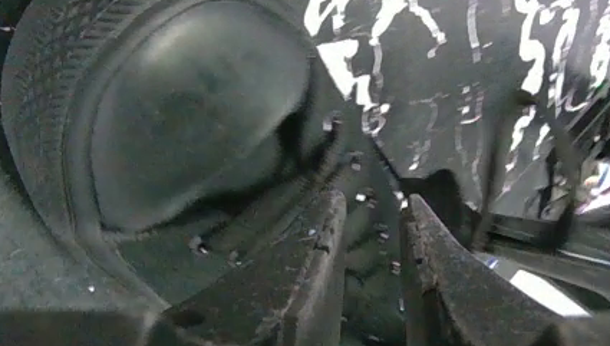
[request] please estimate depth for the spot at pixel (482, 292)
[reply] 8.3 centimetres
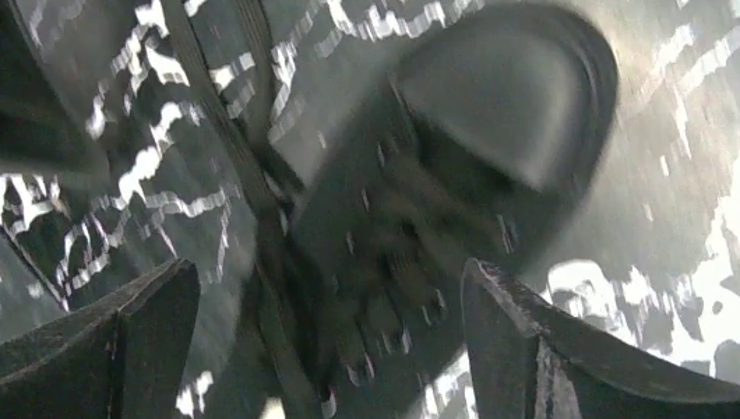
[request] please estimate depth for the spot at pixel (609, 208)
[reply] 22.8 centimetres
